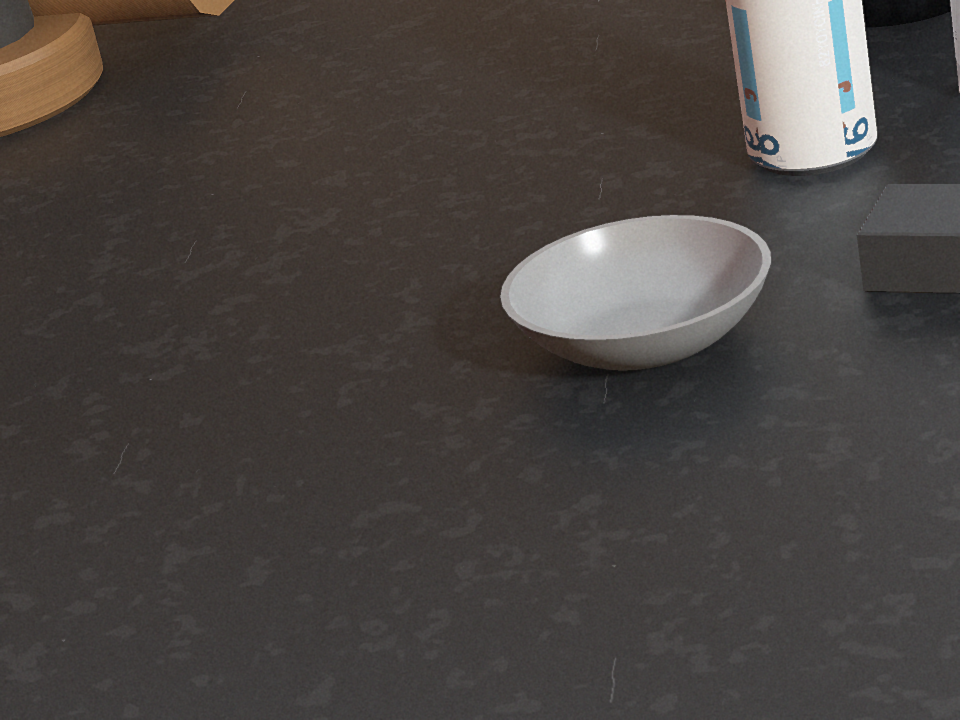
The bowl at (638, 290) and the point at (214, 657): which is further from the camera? bowl at (638, 290)
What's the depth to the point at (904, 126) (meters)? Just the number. 0.992
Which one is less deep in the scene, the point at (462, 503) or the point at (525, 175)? point at (462, 503)
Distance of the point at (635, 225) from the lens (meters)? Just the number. 0.893
